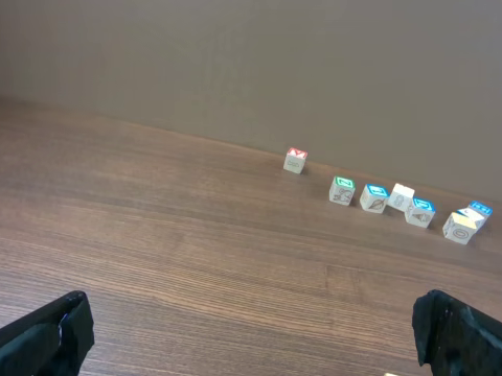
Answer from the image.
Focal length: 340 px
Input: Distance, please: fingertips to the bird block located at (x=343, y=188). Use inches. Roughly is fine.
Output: 17 inches
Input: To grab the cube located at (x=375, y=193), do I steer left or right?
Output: right
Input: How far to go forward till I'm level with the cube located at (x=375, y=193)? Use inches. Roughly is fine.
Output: 15 inches
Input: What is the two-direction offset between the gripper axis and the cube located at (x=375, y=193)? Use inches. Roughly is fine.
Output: 7 inches to the right and 6 inches down
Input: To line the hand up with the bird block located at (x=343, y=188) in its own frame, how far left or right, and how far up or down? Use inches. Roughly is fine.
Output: 5 inches to the right and 6 inches down
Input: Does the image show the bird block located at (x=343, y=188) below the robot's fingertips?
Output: no
